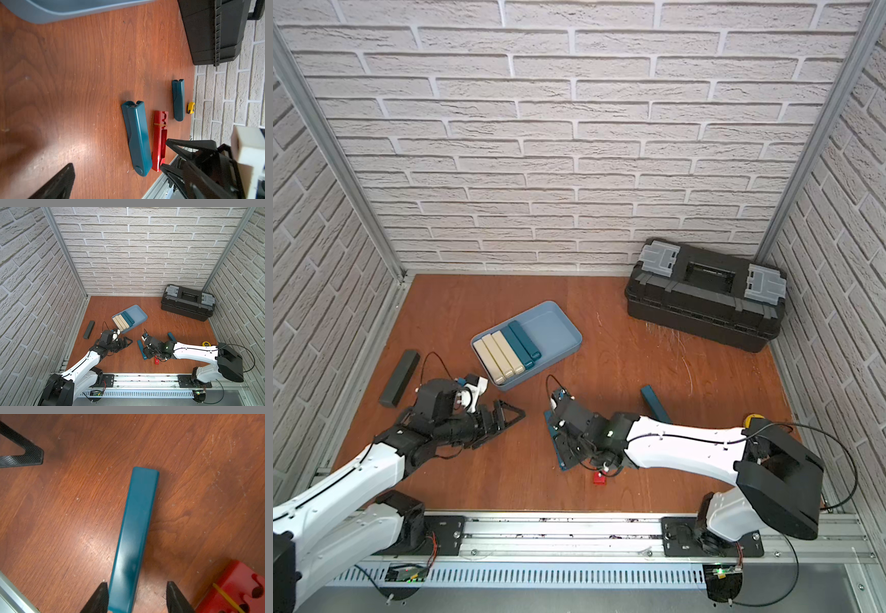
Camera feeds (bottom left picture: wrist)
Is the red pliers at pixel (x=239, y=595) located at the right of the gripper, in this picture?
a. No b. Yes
b.
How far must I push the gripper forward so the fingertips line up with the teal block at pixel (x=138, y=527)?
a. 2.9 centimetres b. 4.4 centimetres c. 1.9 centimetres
b.
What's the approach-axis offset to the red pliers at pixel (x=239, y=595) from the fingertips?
1.6 centimetres
